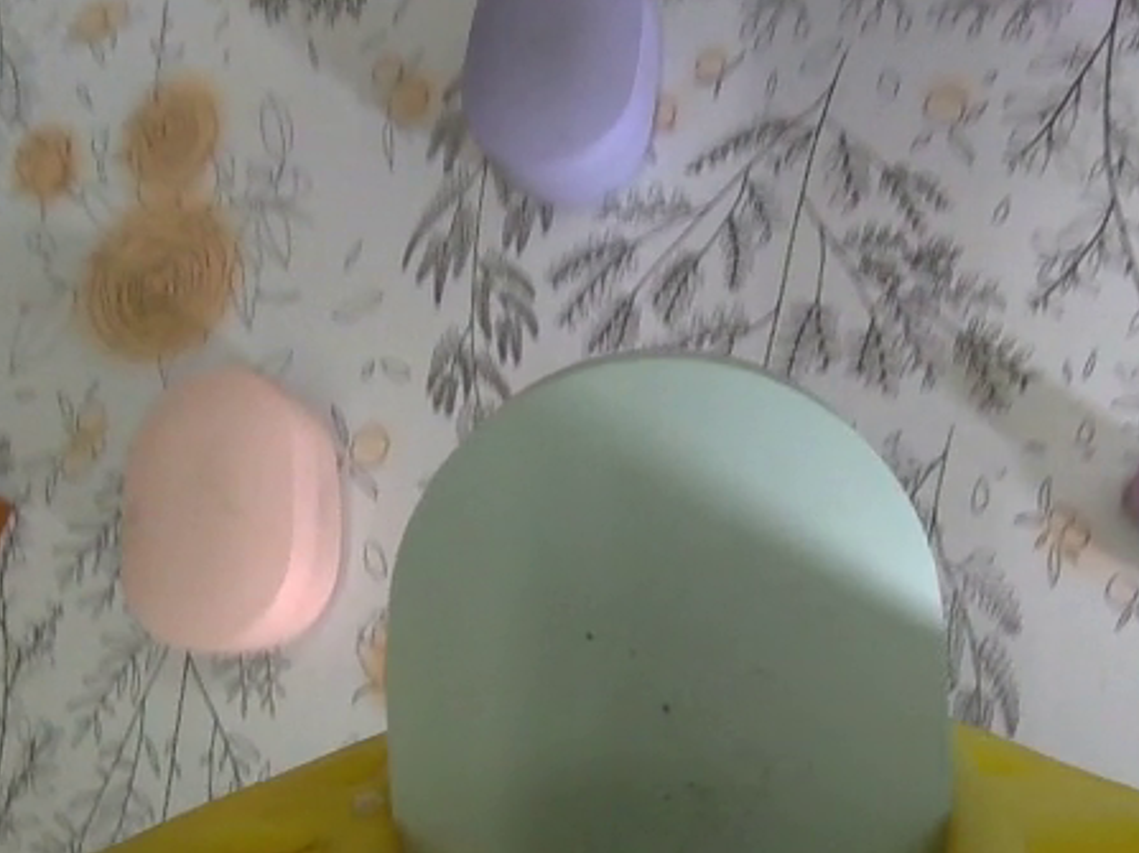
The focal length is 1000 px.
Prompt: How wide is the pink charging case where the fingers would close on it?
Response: 1.7 in

